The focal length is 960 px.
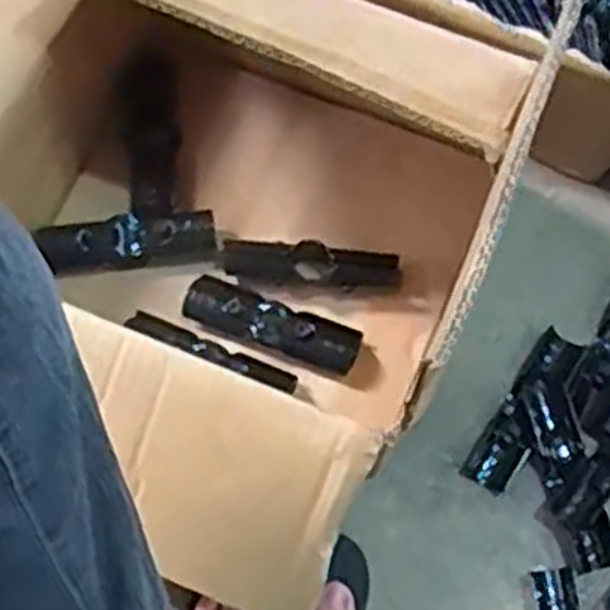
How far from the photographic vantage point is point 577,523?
2.127 feet

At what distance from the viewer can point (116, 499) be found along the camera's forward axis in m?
0.442

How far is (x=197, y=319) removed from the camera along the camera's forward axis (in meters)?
0.707

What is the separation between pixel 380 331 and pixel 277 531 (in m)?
0.194

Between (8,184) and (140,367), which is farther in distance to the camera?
(8,184)

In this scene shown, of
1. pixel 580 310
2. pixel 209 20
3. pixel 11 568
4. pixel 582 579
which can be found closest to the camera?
pixel 11 568

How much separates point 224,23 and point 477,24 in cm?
20.1

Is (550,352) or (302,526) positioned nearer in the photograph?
(302,526)

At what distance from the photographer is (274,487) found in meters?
0.565

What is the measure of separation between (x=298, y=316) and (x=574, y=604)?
27.8 centimetres

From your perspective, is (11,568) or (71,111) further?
(71,111)

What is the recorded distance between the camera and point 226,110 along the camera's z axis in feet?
2.541

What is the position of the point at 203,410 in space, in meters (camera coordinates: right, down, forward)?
(-0.060, 0.063, 0.570)

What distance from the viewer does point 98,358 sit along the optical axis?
58.2 cm

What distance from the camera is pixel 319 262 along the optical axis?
718 mm

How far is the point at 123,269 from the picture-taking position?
2.381 ft

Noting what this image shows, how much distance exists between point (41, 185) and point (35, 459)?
1.213 ft

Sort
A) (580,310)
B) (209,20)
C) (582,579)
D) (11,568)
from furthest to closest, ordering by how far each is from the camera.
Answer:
(580,310), (582,579), (209,20), (11,568)

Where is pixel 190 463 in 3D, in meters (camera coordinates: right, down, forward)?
(-0.069, 0.096, 0.578)

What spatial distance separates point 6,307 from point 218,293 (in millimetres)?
366

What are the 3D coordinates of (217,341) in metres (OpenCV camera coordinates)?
(-0.064, 0.027, 0.703)

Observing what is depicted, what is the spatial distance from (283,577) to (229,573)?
3.5 cm

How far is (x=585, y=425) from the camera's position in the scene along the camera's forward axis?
692mm
